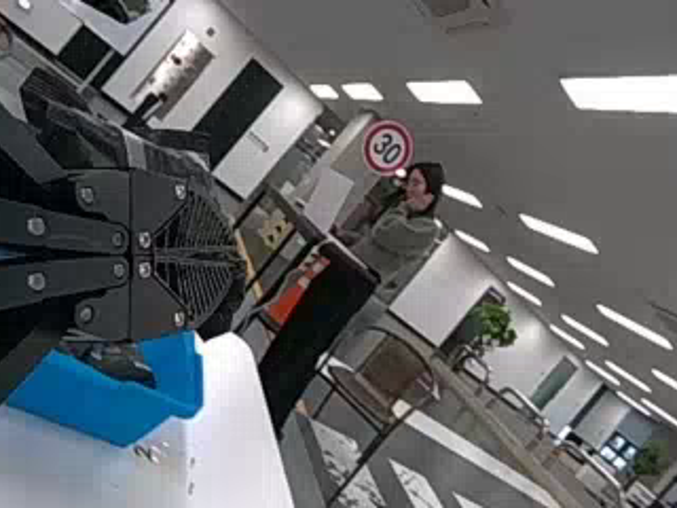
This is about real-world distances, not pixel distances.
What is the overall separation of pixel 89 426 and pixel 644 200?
3.806m

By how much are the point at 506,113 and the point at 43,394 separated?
385.2 cm

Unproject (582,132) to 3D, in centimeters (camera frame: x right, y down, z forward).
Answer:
(174.2, -87.0, 312.0)

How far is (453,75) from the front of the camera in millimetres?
3761

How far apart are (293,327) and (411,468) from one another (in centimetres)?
168.1

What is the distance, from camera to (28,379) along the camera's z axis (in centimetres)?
38.9

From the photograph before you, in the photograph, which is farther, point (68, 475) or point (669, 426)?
point (669, 426)

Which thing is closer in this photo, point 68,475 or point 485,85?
point 68,475

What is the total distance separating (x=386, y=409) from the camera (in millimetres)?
2500

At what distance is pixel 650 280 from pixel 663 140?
203.7cm

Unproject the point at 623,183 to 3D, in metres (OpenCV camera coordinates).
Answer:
(2.138, -0.535, 3.262)

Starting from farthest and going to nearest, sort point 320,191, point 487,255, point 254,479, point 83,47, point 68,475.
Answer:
point 487,255
point 83,47
point 320,191
point 254,479
point 68,475

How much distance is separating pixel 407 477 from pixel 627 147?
262.2 centimetres

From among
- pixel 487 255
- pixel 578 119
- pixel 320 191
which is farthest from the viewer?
pixel 487 255

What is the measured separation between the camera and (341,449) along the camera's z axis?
2.702m

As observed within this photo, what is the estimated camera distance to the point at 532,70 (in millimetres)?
2995

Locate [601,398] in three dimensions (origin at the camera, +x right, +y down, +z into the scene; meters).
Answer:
(3.646, 2.012, 6.040)

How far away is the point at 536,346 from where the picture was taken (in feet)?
21.174

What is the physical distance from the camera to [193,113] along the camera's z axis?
612.5 centimetres

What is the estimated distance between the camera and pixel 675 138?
2.544 metres

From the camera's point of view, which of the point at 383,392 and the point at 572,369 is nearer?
the point at 383,392

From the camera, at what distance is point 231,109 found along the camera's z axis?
6212mm

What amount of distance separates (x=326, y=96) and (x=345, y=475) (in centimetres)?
518.5
